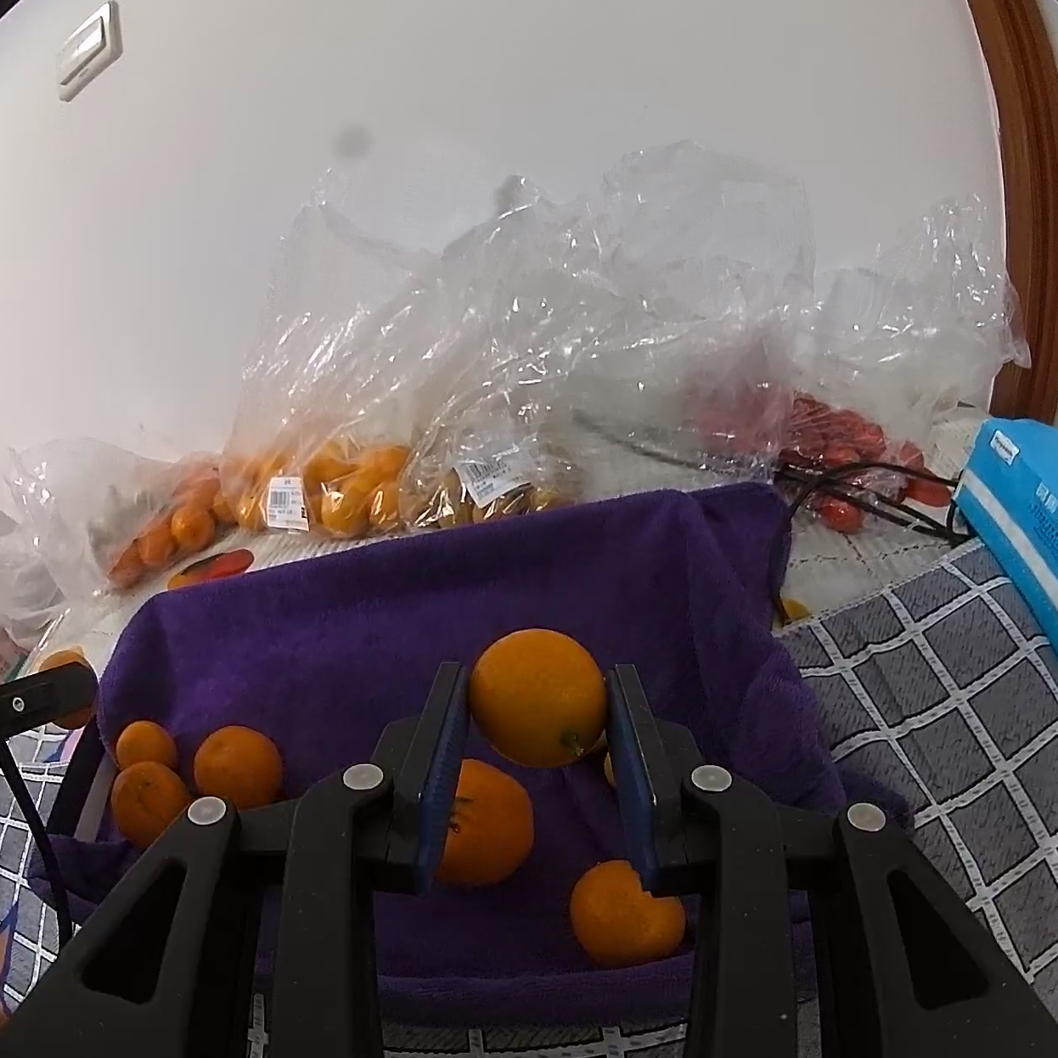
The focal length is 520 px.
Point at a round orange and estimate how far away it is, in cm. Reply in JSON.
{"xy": [537, 699], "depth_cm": 10.4}
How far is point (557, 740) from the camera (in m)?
0.10
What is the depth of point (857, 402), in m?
0.28
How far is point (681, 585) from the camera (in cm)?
22.1
